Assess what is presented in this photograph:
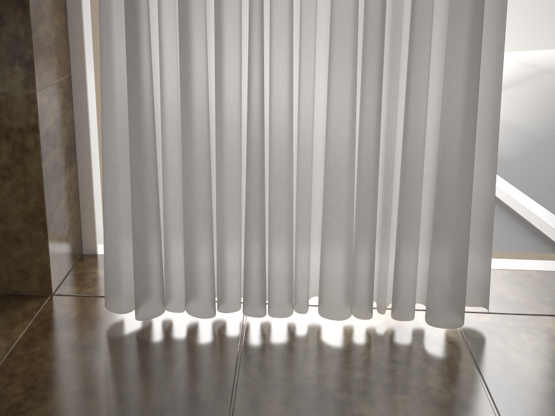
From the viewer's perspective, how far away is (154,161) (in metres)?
0.82

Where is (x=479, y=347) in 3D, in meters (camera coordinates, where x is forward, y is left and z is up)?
(0.90, -0.30, -0.20)

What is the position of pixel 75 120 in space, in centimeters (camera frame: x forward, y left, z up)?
(100, 37, 16)

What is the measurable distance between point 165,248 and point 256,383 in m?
0.23

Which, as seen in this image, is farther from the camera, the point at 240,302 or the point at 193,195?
the point at 240,302

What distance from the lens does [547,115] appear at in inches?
46.4

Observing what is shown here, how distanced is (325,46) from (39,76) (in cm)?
45

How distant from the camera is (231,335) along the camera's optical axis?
2.98 feet

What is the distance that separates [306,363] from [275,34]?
47cm

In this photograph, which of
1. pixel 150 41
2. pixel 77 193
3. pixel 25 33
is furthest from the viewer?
pixel 77 193

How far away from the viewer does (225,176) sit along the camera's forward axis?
826mm

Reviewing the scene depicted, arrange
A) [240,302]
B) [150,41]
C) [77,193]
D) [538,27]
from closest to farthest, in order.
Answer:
1. [150,41]
2. [240,302]
3. [77,193]
4. [538,27]

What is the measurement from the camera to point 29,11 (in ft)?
2.58

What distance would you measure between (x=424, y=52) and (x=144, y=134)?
0.41 metres

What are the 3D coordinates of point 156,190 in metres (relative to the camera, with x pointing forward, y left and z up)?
(0.83, 0.18, 0.03)

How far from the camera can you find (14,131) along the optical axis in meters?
0.87

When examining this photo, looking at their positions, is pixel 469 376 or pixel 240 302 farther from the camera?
pixel 240 302

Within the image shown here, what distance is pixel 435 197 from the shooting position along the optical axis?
0.83 metres

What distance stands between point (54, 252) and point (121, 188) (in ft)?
0.76

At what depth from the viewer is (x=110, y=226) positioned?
856mm

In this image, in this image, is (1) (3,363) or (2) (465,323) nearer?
(1) (3,363)

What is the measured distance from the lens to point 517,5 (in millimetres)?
1219

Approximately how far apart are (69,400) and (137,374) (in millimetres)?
90
